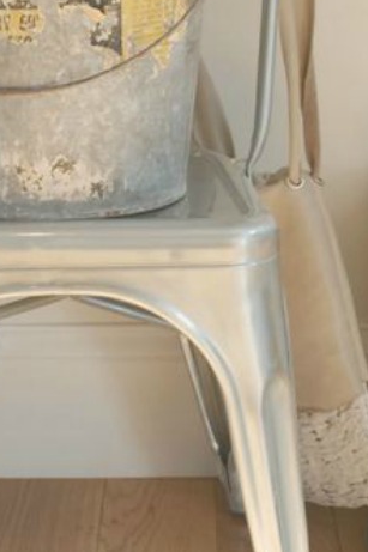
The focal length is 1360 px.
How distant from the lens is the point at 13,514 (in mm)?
1509

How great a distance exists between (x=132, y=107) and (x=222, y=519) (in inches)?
23.1

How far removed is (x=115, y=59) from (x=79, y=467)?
26.1 inches

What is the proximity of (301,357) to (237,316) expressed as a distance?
0.93 feet

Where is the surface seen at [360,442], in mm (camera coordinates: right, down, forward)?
(172, 163, 1343)

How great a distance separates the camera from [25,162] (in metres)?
1.07

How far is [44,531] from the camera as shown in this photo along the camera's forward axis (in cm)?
148

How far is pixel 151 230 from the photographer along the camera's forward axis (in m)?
1.06

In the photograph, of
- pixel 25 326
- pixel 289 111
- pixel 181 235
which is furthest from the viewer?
pixel 25 326

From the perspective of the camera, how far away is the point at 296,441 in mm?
1105

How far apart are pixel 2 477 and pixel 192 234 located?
2.06 ft

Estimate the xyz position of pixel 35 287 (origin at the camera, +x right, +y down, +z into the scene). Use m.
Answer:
(-0.12, 0.01, 1.06)

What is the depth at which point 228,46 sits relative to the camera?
1.45 m

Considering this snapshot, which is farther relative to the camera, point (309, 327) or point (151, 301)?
point (309, 327)

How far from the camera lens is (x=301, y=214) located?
1302mm

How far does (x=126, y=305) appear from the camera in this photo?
1.27 metres

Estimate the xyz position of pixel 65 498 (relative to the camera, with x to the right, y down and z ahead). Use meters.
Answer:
(-0.13, 0.25, 1.54)

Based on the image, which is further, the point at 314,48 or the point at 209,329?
the point at 314,48

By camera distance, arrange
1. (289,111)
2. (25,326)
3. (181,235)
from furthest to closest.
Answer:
(25,326) > (289,111) > (181,235)

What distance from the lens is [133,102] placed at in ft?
3.52

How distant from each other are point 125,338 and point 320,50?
0.39 metres

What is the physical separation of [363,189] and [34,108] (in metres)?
0.55

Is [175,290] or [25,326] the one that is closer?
[175,290]
